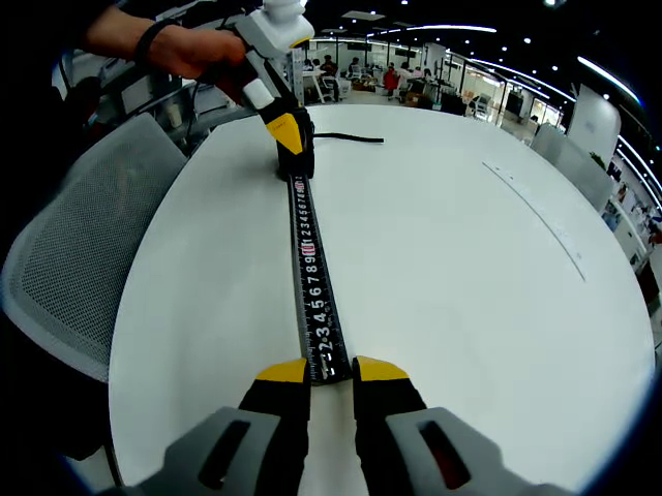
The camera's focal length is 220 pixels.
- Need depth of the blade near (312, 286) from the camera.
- Estimated at 6.0 in.
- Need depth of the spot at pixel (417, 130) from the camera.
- Estimated at 16.5 in.
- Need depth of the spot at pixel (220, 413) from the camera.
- Estimated at 2.0 in.
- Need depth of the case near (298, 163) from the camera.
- Estimated at 9.7 in.
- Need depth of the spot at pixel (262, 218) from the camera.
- Estimated at 8.5 in.
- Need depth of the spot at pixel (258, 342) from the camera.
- Estimated at 5.4 in.
